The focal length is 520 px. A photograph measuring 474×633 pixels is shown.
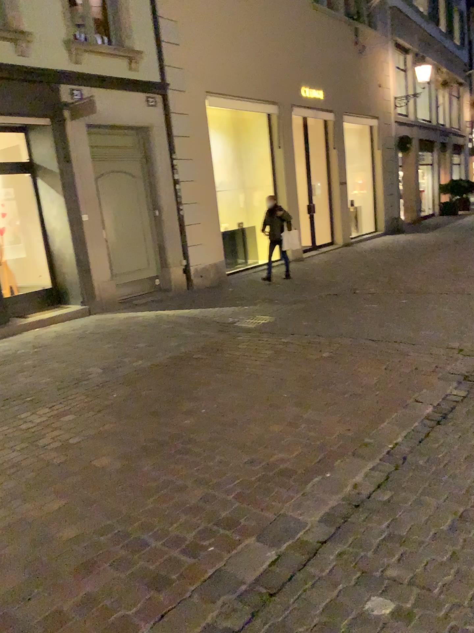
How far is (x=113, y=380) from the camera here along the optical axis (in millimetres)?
4531

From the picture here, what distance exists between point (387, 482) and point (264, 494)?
598 millimetres

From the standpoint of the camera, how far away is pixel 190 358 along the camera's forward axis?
4.95 m

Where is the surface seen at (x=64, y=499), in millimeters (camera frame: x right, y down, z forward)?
(-868, 958, 2641)

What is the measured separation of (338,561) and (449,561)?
40cm

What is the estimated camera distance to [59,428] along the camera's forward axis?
3600 mm

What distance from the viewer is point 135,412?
3723 millimetres

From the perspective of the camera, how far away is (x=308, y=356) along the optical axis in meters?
4.57

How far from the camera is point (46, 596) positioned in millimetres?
1961

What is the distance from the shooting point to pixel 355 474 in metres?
2.62

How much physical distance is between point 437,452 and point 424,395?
843 mm

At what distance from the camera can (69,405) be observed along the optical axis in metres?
4.02

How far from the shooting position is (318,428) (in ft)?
10.5

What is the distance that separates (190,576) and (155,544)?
266mm

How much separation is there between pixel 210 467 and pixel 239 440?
1.14ft

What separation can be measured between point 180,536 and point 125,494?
0.50m

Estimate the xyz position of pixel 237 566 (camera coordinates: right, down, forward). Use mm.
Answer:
(4, 996, 2031)

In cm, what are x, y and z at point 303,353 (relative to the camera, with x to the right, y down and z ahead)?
(60, 39, 465)
